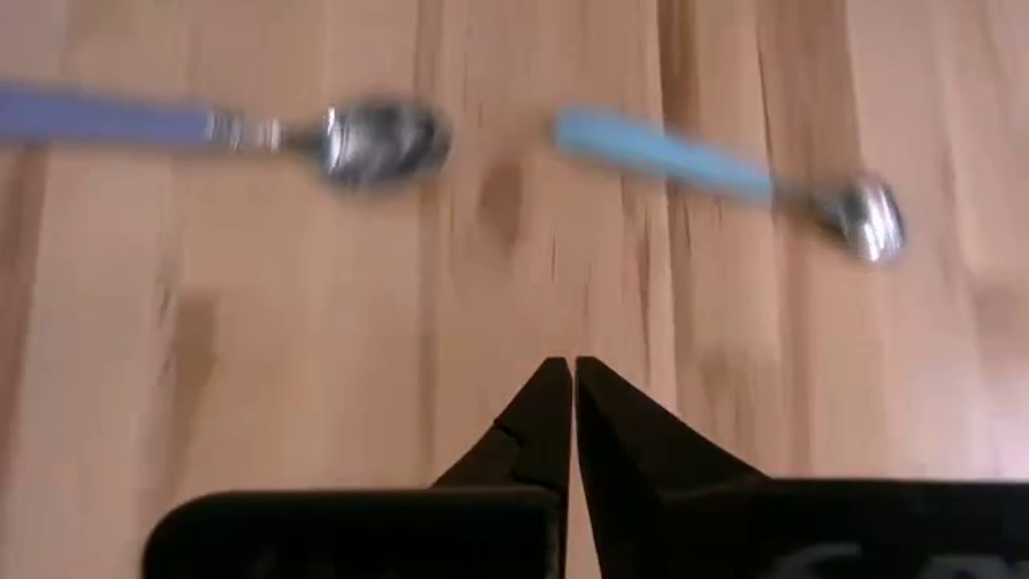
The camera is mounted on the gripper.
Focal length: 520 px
1. In a left-right flipped copy of this picture, which side would the spoon near (856, 209) be on relative to the blue-purple handle near (49, 114), right or left?
left
2. If air were blown at the spoon near (856, 209) from the photo's middle outward, which way would the spoon near (856, 209) be pushed, left or right?
right
3. Claim one: the teal handle near (595, 134) sits left of the blue-purple handle near (49, 114). Claim two: the teal handle near (595, 134) sits right of the blue-purple handle near (49, 114). Which claim is true, the first claim or the second claim?
the second claim
4. In a Cartesian frame with y pointing up over the image, would subtracting the y of the spoon near (856, 209) from the y of the blue-purple handle near (49, 114) give a positive or negative number?
positive
